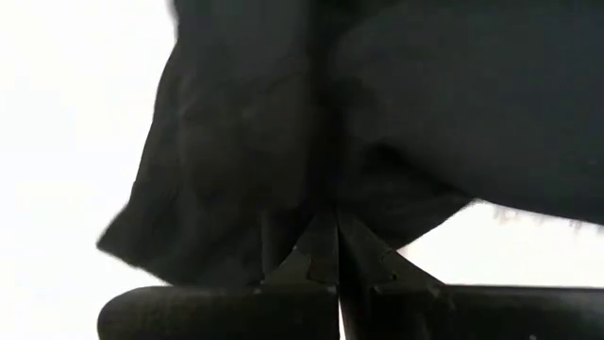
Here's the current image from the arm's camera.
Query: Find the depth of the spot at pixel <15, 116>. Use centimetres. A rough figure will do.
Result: 13 centimetres
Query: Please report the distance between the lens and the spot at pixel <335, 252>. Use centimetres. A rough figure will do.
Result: 7 centimetres
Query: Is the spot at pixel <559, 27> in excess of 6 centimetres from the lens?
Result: Yes
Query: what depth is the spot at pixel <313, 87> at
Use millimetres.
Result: 120 millimetres
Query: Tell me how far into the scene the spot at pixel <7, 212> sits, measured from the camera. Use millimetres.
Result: 133 millimetres
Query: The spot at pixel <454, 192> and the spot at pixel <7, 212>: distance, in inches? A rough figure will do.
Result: 7 inches
